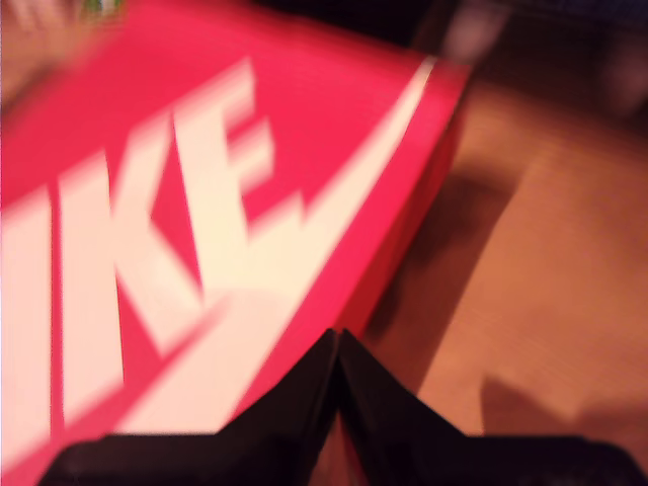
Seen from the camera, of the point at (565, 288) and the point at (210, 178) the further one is the point at (565, 288).
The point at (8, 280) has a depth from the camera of 8.1 in.
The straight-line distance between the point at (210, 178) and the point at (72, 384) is 4.1 in.
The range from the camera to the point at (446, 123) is 8.7 in.
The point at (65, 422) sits 6.8 in from the camera.
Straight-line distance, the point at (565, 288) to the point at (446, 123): 5.5 in.
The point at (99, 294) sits 7.8 in from the camera.
